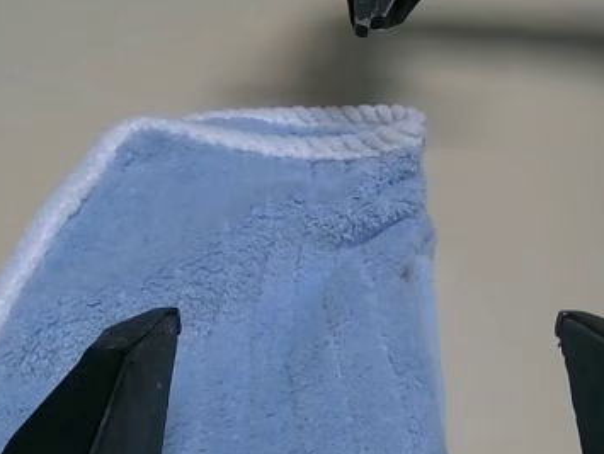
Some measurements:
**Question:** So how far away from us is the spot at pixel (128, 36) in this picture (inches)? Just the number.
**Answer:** 15.3

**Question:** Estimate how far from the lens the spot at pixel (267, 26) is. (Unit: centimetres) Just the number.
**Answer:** 38.9

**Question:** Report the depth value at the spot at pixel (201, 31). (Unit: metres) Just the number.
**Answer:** 0.388

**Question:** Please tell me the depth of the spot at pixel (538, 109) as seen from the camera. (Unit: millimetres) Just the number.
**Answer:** 315

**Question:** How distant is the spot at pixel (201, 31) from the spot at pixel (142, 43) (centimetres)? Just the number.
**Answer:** 3.4

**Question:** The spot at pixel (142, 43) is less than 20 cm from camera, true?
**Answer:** Nope.

